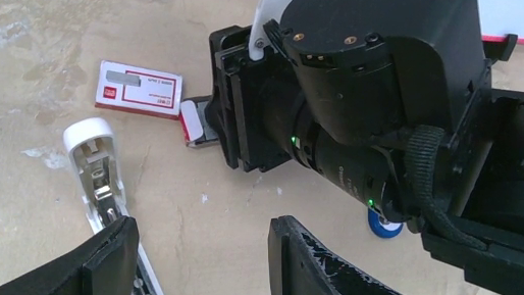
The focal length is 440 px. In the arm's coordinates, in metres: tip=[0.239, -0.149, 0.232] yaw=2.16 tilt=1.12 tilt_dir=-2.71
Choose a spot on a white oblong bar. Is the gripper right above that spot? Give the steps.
White oblong bar: at (110, 205)
Going straight down, the gripper lands at: (136, 252)
Error right in the picture ~ -0.024 m
Error up in the picture ~ 0.031 m
Picture right, in the arm's axes = (cos(yaw), sin(yaw)) = (cos(2.16), sin(2.16)) = (-0.556, 0.831)
Picture up, in the arm's axes = (-sin(yaw), cos(yaw)) = (-0.831, -0.556)
Move = error right * picture right + error up * picture up = -0.024 * (-0.556, 0.831) + 0.031 * (-0.831, -0.556) = (-0.012, -0.037) m
Goal = tip + move = (0.239, -0.149) + (-0.012, -0.037) = (0.227, -0.186) m
Length of the move = sqrt((-0.012)**2 + (-0.037)**2) = 0.039 m
Lined up (within 0.02 m)? 0.039 >= 0.02, so no
